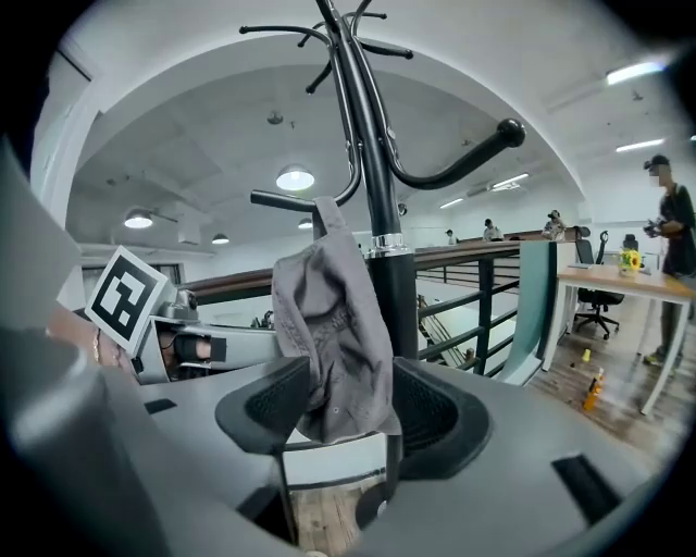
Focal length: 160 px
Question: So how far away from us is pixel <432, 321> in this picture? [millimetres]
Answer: 4537 mm

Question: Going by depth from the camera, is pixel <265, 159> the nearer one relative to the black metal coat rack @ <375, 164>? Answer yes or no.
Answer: no

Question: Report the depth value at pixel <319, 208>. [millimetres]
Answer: 138 mm

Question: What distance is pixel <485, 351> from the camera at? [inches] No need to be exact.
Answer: 26 in

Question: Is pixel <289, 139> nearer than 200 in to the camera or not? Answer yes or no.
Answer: yes

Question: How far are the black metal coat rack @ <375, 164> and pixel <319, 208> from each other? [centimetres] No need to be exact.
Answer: 8 cm

